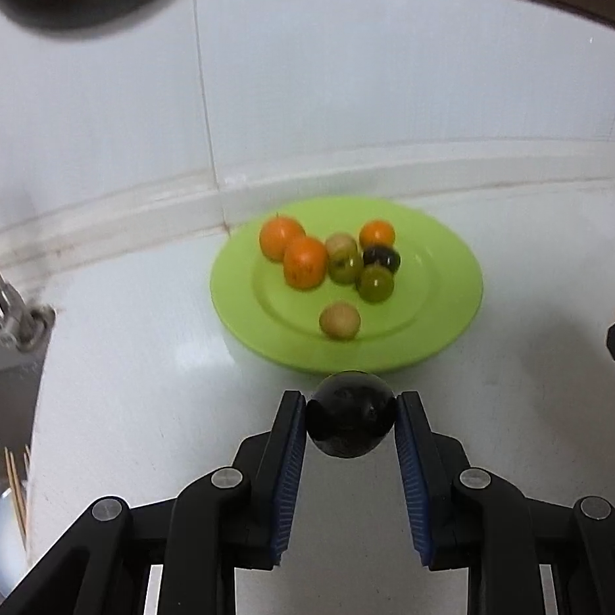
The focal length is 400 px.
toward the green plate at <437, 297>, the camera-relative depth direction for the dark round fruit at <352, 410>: farther
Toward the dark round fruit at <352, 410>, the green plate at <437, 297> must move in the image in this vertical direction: down.
